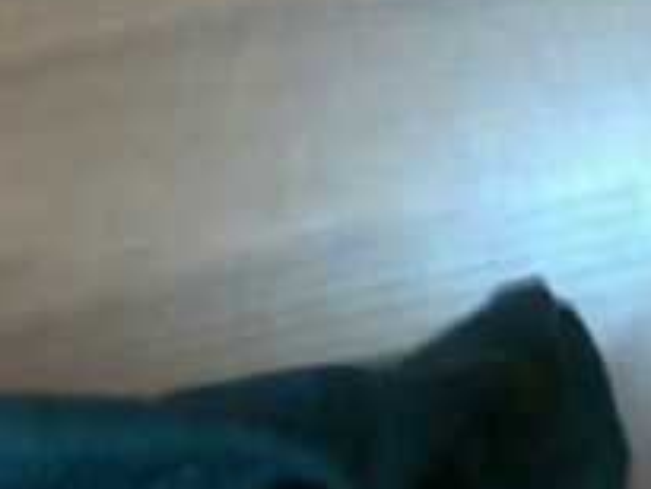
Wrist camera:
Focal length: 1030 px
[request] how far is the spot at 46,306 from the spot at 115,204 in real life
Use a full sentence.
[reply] The spot at 115,204 and the spot at 46,306 sit about 5.2 centimeters from each other.
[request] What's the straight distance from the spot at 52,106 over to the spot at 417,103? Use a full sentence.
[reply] The actual distance between the spot at 52,106 and the spot at 417,103 is close to 16.6 centimeters.
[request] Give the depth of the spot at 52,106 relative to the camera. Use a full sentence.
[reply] The spot at 52,106 appears at a camera distance of 45.9 centimeters.
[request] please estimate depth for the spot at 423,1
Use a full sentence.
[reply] The distance from the camera to the spot at 423,1 comes out to 41.2 centimeters.
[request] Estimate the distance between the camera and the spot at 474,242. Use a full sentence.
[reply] The distance between the lens and the spot at 474,242 is 39.8 centimeters.
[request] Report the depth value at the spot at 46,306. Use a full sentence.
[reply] The spot at 46,306 appears at a camera distance of 45.0 centimeters.
